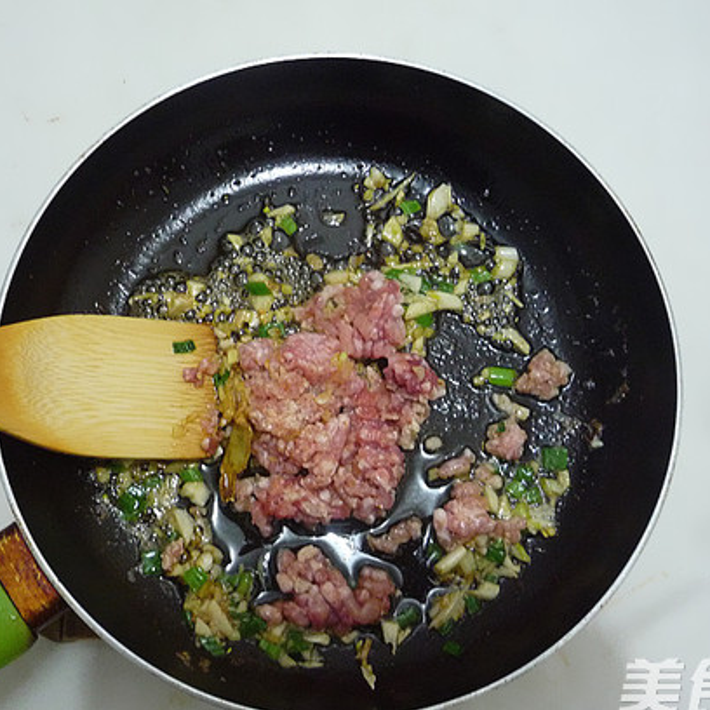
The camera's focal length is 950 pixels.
Q: Tell me the distance from the camera to the pan rim at (451, 700). In inches, please.
A: Approx. 13.7 in
Q: Camera distance of the minced meat at (333, 411)? In inches, please.
A: Approx. 15.9 in
Q: Please tell me the depth of the point at (691, 166) as seen from the camera. In inches, please.
A: Approx. 18.7 in
